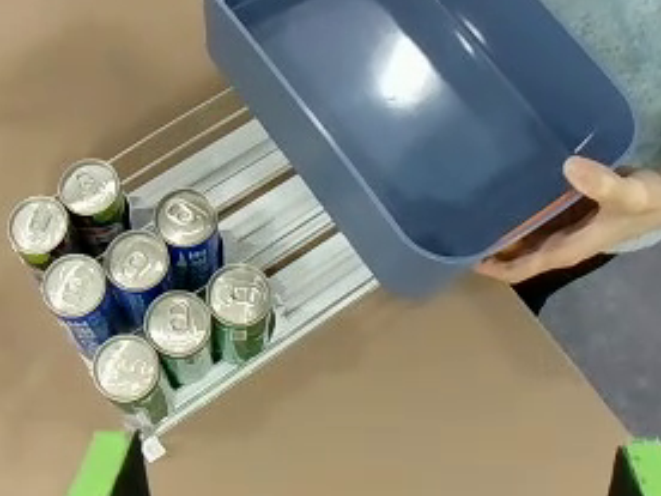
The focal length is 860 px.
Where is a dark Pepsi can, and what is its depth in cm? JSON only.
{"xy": [137, 255], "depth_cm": 66.1}
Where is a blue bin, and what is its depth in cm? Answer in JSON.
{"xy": [393, 53], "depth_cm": 66.5}
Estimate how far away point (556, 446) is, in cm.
78.2
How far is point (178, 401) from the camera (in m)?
0.750
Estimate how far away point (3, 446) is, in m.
0.723
